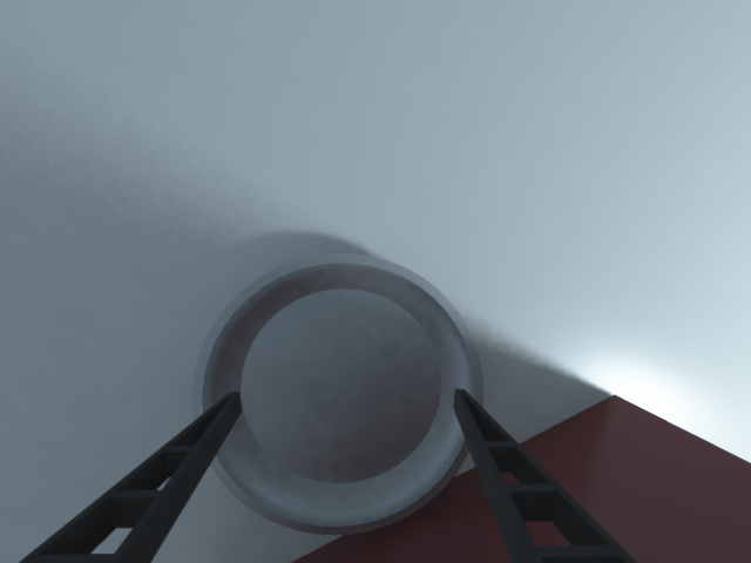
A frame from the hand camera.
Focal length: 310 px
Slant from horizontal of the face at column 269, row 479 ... 30 deg
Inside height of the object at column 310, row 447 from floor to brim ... 12 millimetres
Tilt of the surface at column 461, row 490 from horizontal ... 90 deg
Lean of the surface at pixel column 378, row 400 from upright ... 90 deg
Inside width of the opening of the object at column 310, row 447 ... 129 millimetres
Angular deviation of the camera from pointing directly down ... 6 deg
